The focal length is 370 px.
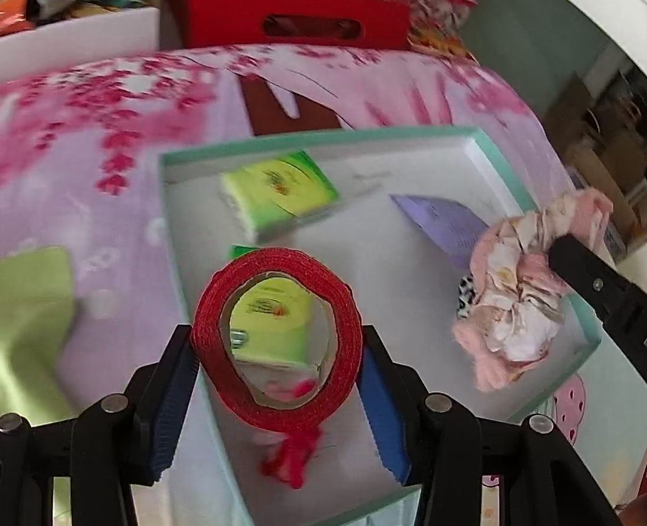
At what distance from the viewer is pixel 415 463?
0.226 feet

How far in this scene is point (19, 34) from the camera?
208mm

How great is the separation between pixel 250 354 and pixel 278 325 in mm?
21

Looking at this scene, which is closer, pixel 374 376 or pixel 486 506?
pixel 374 376

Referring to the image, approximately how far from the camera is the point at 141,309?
18.7 cm

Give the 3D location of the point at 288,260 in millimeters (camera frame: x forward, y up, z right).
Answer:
(114, 1, -11)

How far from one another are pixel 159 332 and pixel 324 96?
0.830ft

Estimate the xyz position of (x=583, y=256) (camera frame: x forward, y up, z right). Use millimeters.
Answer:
(135, 1, 119)

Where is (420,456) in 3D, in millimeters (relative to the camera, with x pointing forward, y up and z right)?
(71, -42, 22)

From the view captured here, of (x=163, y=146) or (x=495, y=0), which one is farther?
(x=495, y=0)

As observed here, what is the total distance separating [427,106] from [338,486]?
1.164 ft

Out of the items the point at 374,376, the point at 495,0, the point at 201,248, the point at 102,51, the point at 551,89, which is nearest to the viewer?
the point at 374,376

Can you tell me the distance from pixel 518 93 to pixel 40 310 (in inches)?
61.92

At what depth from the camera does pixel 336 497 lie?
6.77 inches

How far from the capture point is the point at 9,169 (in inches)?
7.51

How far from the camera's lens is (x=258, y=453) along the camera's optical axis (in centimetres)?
17.1

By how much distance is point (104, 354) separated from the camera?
0.169 metres

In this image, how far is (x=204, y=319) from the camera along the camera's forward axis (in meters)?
0.107

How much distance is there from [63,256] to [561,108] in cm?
181.0

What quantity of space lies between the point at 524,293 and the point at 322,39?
425mm

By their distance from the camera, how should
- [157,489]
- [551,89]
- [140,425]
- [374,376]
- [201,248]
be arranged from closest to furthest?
[140,425]
[374,376]
[157,489]
[201,248]
[551,89]

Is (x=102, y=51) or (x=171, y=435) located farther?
(x=102, y=51)

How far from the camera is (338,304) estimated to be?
116 millimetres
